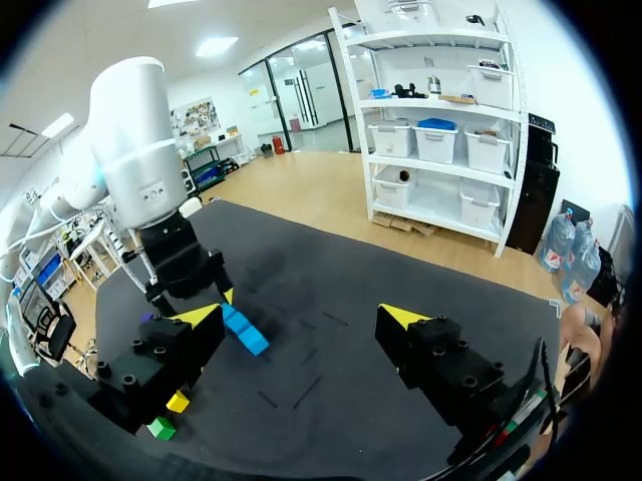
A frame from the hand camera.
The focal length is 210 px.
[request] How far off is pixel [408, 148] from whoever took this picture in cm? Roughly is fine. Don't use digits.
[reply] One hundred twenty-one centimetres.
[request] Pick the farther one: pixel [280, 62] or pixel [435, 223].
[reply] Pixel [280, 62].
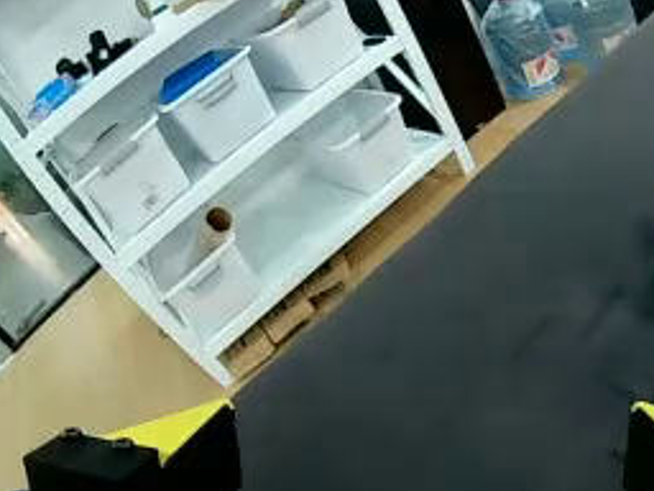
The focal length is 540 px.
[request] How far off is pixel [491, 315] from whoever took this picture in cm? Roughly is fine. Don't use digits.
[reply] Thirty-nine centimetres.
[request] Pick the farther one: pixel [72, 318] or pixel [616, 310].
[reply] Pixel [72, 318].
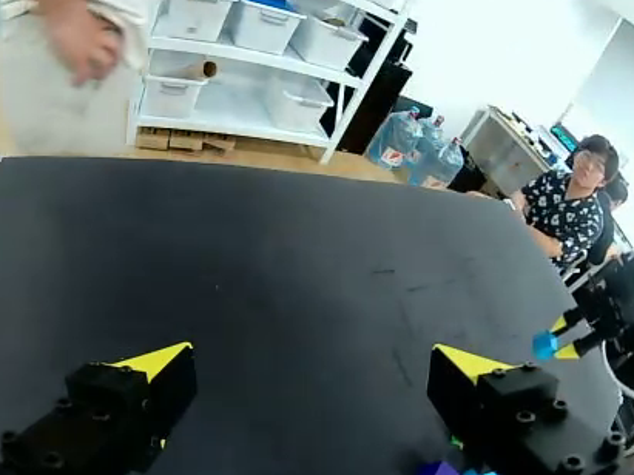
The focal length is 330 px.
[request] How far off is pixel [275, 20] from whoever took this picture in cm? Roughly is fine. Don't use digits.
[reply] One hundred fifteen centimetres.
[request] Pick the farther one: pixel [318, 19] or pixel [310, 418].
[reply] Pixel [318, 19].
